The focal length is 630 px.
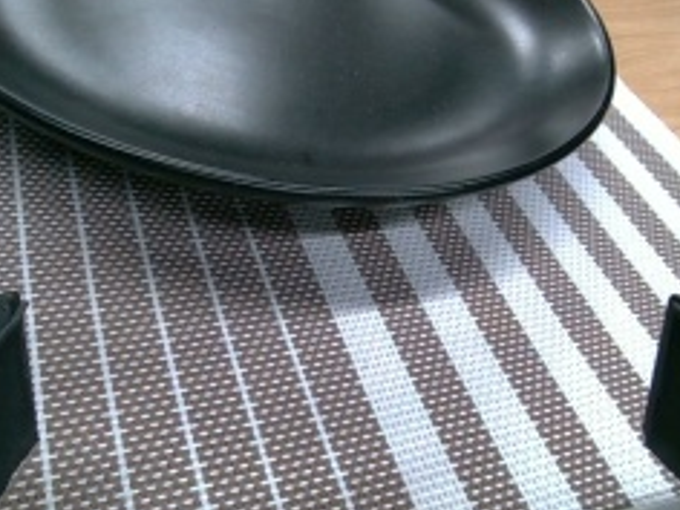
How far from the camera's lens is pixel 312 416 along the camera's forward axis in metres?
0.124

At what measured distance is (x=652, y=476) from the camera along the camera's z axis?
0.136m

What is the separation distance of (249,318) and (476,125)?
9.5 centimetres

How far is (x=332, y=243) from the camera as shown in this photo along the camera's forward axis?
0.513 ft

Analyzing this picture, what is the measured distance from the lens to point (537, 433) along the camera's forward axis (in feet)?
0.445

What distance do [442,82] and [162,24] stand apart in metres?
0.090

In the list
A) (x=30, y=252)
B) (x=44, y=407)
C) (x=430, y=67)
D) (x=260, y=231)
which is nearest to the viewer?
(x=44, y=407)

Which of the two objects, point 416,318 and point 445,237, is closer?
point 416,318

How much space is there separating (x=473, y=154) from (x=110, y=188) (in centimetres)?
9.4

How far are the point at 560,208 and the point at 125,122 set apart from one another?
4.87 inches

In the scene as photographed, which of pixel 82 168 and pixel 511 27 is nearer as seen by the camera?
pixel 82 168

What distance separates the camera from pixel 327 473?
0.385ft

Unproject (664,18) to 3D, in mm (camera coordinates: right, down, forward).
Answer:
(145, -106, 299)

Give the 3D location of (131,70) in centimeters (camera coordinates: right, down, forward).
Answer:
(-6.1, -5.3, 17.8)

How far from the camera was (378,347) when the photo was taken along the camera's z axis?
14.0 cm

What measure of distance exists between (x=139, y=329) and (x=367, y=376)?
4.9 centimetres

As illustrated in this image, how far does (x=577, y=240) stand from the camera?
0.180 meters

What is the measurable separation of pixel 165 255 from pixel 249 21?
9.9cm

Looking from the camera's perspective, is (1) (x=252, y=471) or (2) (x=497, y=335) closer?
(1) (x=252, y=471)

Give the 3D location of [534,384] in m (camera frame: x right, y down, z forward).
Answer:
(0.043, 0.029, 0.144)

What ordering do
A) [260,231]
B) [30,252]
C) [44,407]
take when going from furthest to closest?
[260,231] → [30,252] → [44,407]

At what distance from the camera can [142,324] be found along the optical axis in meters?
0.127

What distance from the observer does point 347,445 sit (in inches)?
4.81
